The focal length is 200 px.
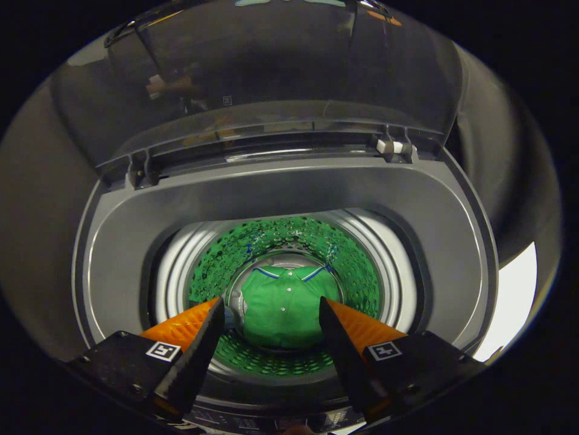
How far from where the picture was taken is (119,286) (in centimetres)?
12.7

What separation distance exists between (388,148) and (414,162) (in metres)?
0.029

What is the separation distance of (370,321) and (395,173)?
12.5 centimetres

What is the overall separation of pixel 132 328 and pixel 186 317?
87 millimetres

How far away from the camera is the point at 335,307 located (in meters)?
0.127

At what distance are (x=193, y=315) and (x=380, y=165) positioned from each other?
0.182m

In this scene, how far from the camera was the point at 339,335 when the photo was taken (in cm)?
9.3

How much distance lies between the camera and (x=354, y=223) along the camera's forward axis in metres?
0.175

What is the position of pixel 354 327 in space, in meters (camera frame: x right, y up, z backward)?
(0.040, -0.074, -0.096)

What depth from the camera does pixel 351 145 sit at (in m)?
0.158

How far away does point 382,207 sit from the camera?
6.71 inches

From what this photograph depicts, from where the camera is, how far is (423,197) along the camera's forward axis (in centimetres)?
14.3

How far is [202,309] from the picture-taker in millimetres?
116

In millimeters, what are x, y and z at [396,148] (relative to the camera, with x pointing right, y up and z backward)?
(87, 64, -134)

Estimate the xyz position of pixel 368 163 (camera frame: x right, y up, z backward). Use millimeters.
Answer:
(60, 47, -135)

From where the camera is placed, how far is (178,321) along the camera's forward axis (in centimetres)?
9.4
